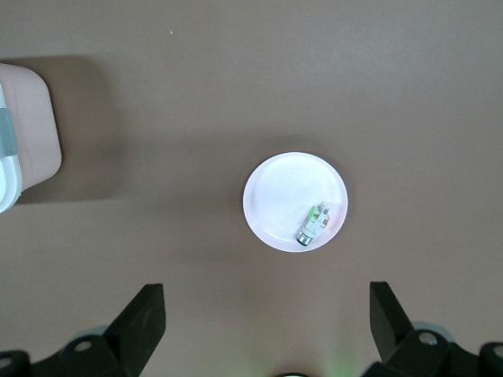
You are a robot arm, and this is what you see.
How far is the small green-and-white component seen at <314, 223> from where the fingertips are in cm? Leave out the unit.
44.5
